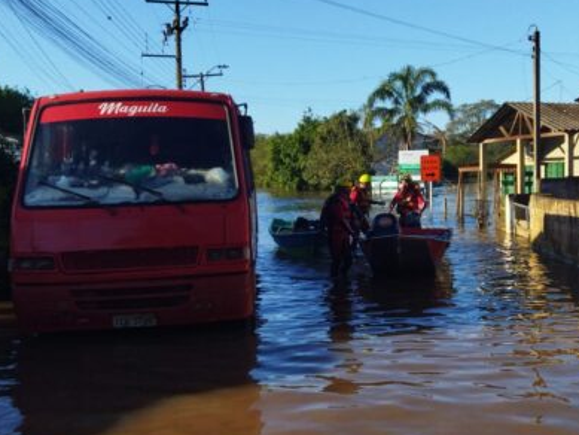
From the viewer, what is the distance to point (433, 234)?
14.6m

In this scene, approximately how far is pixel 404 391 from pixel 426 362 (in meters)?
1.06

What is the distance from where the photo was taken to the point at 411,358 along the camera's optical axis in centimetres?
771

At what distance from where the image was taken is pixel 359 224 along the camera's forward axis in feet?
51.5

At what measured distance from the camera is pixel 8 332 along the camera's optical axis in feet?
31.6

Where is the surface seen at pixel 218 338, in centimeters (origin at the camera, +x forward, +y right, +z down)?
(881, -77, 131)

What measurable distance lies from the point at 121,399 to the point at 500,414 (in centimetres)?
298

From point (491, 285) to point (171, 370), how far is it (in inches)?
275

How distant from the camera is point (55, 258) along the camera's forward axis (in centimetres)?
793

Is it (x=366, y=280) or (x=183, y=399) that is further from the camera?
(x=366, y=280)

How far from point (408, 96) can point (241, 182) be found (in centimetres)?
4045

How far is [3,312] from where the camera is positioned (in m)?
11.1

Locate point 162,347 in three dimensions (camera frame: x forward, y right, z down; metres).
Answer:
(8.42, -1.29, 1.34)

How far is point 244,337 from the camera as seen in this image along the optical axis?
8.99 m

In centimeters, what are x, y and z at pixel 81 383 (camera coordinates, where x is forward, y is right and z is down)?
(712, -178, 143)

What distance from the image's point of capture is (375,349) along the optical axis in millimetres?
8230

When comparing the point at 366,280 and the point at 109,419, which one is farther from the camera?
the point at 366,280

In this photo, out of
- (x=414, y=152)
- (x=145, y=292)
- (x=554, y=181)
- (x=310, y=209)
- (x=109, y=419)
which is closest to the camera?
(x=109, y=419)

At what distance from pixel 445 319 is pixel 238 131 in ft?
11.4

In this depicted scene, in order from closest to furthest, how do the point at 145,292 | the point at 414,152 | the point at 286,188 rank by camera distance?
the point at 145,292, the point at 414,152, the point at 286,188

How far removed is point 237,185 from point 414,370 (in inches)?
105

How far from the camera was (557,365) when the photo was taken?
715 cm

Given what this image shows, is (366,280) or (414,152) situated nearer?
(366,280)
